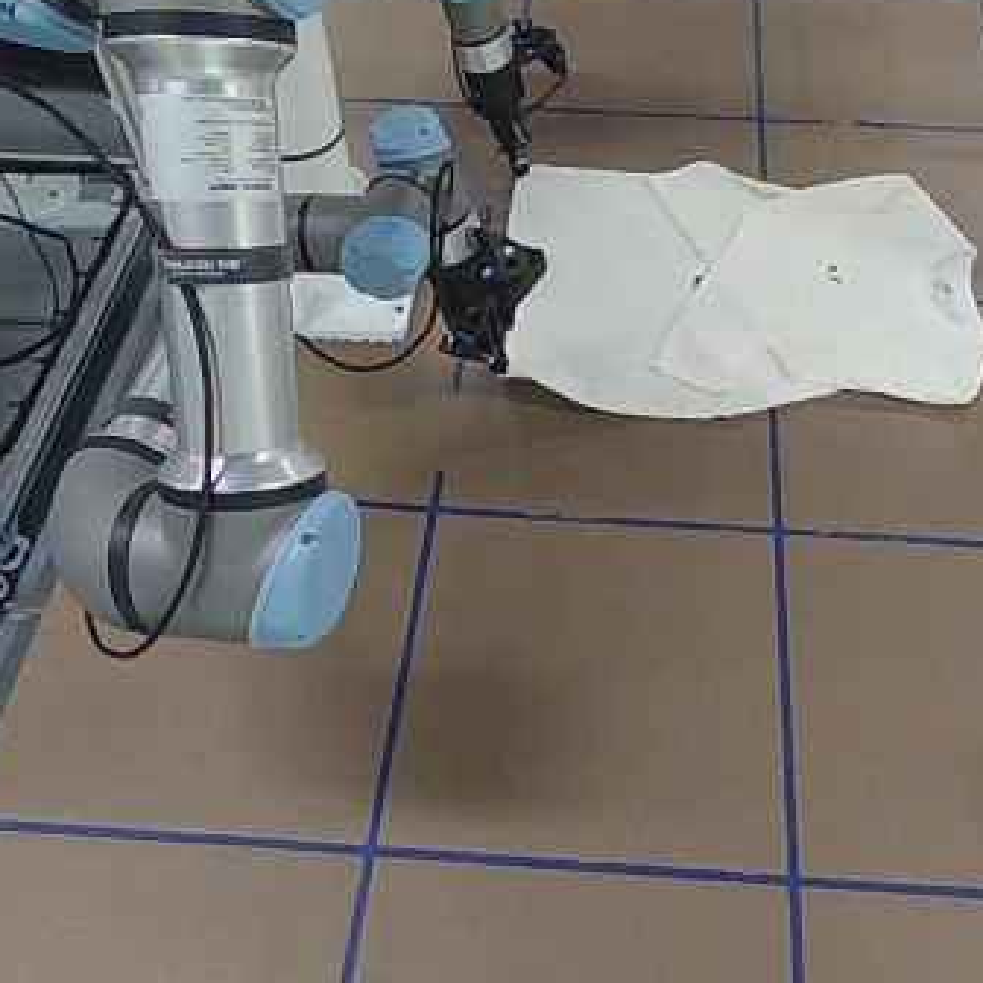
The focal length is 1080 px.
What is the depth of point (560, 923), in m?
0.98
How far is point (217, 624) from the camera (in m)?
0.76
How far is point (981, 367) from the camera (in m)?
1.39
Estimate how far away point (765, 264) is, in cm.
149.1
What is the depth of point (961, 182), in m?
1.61
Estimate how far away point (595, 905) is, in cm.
99.5
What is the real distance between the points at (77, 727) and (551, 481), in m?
0.57
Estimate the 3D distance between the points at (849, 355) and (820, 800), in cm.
60.2
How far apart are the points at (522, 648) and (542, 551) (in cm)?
12.7
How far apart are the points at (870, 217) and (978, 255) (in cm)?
16.1
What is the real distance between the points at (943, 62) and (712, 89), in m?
0.39
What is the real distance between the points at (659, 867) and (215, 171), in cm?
70.2
